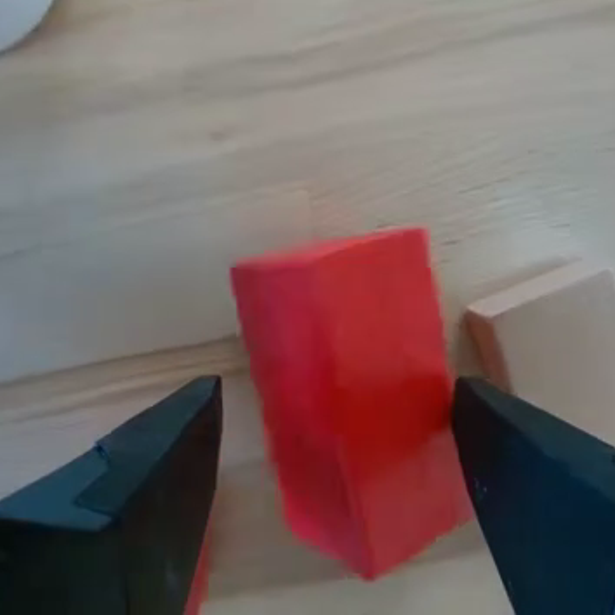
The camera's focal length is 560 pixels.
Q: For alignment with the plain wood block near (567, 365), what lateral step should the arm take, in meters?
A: Right: 0.048 meters.
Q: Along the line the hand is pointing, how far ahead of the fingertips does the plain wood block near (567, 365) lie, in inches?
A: About 0.5 inches.
